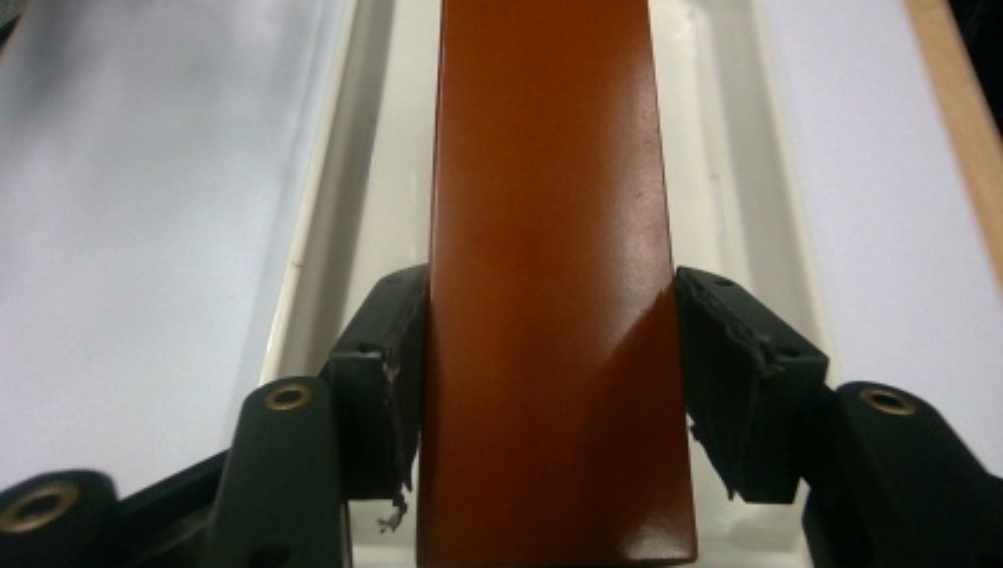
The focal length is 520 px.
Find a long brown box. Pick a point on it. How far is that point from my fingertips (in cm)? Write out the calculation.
Where the fingertips would meet: pixel (541, 313), depth ≈ 11.2 cm
Long brown box: pixel (554, 462), depth ≈ 8.2 cm
Forward = object depth − fingertip depth = 8.2 − 11.2 = -3.0 cm
Right of the fingertips ≈ 0.0 cm
Down from the fingertips ≈ 2.2 cm
Total distance = √(forward² + right² + down²) = √((-3.0)² + 0.0² + 2.2²) = 3.7 cm
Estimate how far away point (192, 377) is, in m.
0.186
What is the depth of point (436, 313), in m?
0.089
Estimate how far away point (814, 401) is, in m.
0.069
